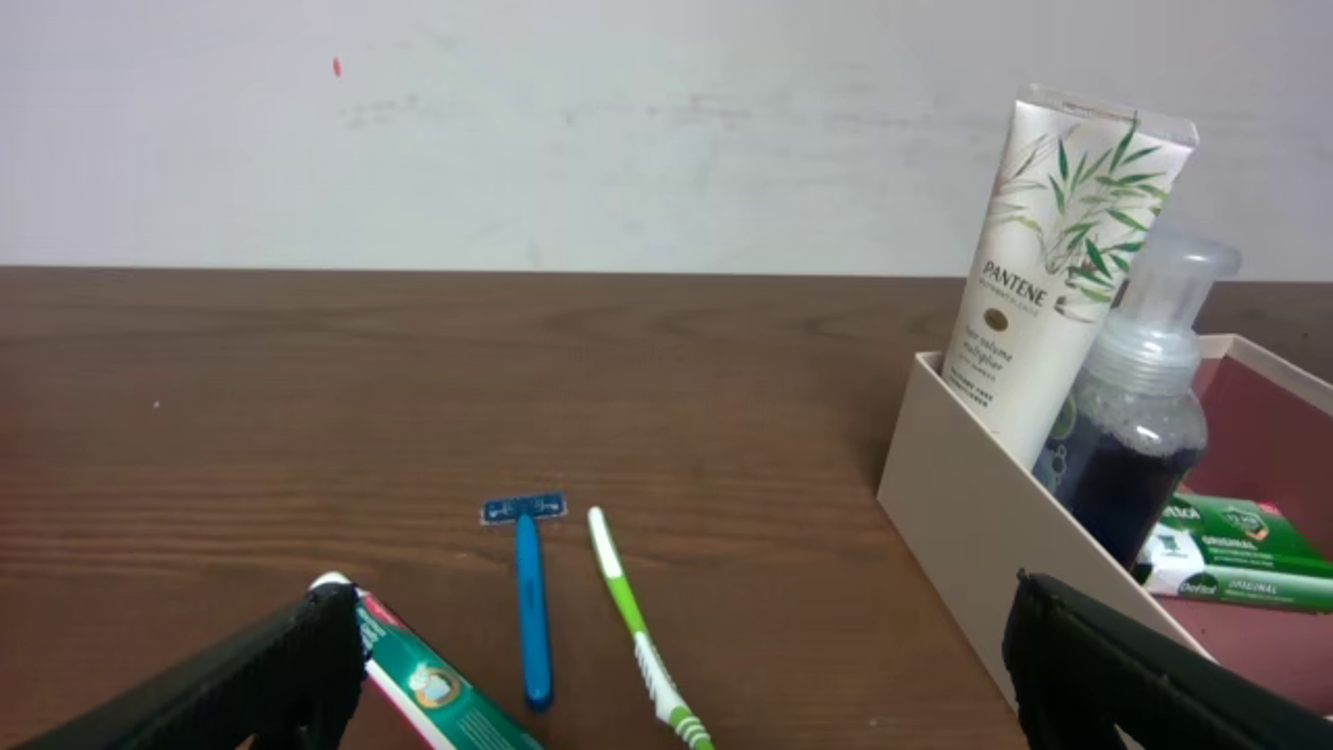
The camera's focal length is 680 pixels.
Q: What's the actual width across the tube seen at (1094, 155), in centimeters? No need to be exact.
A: Approximately 6 centimeters.
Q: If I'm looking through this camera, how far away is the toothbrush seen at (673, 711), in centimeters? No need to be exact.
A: 25 centimeters, roughly.
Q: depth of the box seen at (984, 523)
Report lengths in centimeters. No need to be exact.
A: The camera is 28 centimeters from the box seen at (984, 523).
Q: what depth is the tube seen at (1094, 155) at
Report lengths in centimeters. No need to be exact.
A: I'd say 24 centimeters.
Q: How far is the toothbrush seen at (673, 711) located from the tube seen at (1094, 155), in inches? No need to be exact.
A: My estimate is 10 inches.
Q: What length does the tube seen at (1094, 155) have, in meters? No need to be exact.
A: 0.12 meters, roughly.
